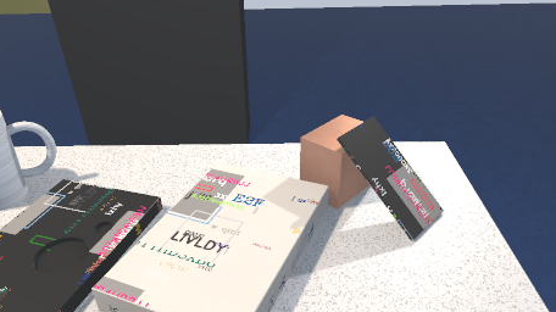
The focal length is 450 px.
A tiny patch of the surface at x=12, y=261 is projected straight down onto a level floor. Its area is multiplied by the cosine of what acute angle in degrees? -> Roughly 0°
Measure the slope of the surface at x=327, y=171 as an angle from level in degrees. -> Roughly 90°
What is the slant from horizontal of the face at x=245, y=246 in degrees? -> Roughly 0°
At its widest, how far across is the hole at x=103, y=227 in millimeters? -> Roughly 18 mm
